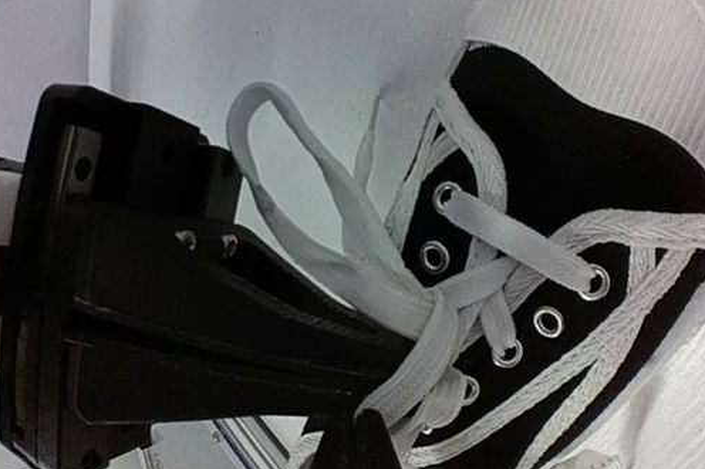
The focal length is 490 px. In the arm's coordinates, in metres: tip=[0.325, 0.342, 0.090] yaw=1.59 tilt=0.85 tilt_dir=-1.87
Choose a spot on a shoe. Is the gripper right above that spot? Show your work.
Shoe: pixel (572, 225)
Spot straight below the gripper: (408, 400)
Gap right in the picture ≈ 0.019 m
Gap up in the picture ≈ 0.039 m
Picture right, in the arm's axes = (cos(yaw), sin(yaw)) = (cos(1.59), sin(1.59)) = (-0.019, 1.000)
Picture up, in the arm's axes = (-sin(yaw), cos(yaw)) = (-1.000, -0.019)
Move = gap right · picture right + gap up · picture up = 0.019 · (-0.019, 1.000) + 0.039 · (-1.000, -0.019) = (-0.039, 0.018) m
Goal = tip + move = (0.325, 0.342) + (-0.039, 0.018) = (0.286, 0.360) m
Length of the move = √((-0.039)² + 0.018²) = 0.043 m
Lined up (within 0.02 m)? 0.043 ≥ 0.02, so no
